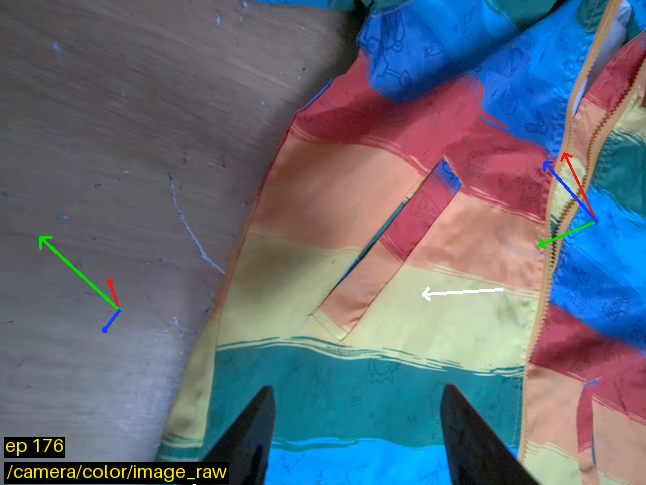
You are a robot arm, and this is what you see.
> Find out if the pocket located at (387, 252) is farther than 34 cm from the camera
no
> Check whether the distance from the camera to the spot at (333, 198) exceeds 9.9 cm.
yes
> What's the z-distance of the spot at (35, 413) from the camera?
13.7 cm
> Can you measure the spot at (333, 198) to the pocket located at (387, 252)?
4.9 cm
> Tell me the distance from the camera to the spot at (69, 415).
14.0 cm
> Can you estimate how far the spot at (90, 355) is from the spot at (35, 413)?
3.0 cm
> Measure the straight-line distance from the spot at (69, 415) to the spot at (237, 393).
7.5 cm
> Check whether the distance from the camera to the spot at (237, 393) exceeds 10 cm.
yes
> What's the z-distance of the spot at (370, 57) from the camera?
16.3 cm
